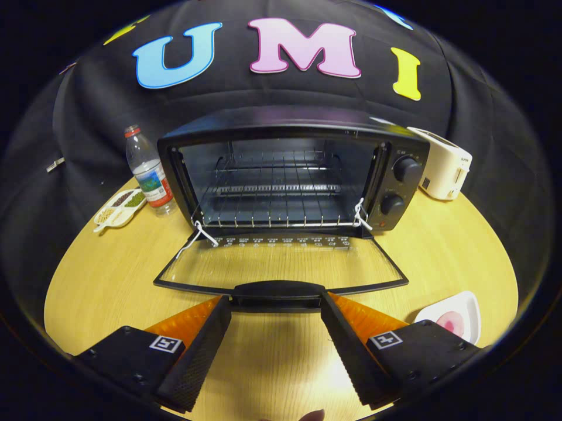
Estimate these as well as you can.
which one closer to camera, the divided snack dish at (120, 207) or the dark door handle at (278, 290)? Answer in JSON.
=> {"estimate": "dark door handle"}
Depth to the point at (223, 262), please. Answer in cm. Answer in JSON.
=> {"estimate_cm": 26.3}
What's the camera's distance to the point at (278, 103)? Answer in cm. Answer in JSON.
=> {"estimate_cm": 49.3}
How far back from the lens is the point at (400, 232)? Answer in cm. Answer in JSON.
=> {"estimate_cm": 29.7}
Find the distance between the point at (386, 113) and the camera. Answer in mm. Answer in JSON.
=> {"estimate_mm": 514}
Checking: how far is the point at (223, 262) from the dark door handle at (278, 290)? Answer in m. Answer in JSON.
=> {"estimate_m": 0.144}
